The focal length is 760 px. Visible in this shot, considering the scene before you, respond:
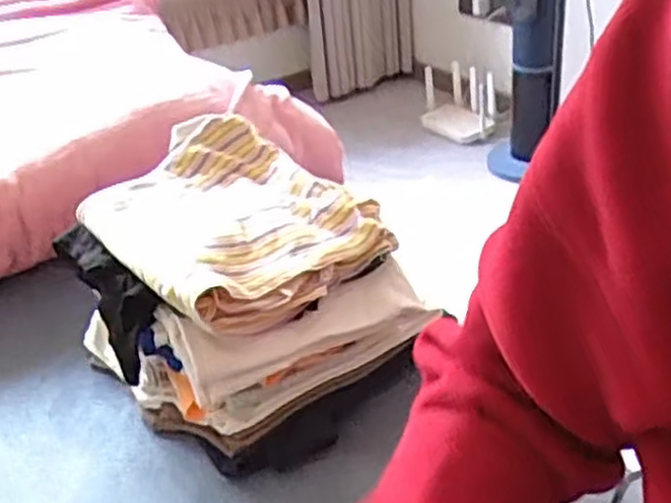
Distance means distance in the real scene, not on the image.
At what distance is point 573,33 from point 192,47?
1166 millimetres

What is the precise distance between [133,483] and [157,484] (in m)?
0.020

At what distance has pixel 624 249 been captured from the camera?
243 millimetres

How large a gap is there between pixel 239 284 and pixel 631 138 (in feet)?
1.165

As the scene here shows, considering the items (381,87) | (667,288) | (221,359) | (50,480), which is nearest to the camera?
(667,288)

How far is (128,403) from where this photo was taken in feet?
2.157

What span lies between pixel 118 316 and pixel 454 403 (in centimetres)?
31.3

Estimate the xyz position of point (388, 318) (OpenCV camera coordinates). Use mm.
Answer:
(42, 53, 603)

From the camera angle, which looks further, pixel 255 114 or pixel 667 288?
pixel 255 114

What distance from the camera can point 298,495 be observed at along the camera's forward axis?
56.7cm

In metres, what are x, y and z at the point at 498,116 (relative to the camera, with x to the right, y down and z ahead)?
(0.479, -0.398, 2.251)

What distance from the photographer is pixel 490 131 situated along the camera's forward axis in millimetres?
2256

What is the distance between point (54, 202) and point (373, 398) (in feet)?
1.411

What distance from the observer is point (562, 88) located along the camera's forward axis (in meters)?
1.981

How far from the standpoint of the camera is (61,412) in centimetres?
66.6

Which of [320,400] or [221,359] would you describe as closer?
[221,359]

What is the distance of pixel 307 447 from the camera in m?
0.600

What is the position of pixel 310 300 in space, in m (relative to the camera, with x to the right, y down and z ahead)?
(-0.019, 0.037, 0.568)

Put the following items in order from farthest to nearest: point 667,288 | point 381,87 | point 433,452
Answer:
point 381,87
point 433,452
point 667,288

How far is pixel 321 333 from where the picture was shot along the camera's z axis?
0.575 m

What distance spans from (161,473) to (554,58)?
1687 millimetres

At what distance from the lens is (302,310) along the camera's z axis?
56.7 cm

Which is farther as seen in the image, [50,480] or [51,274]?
[51,274]
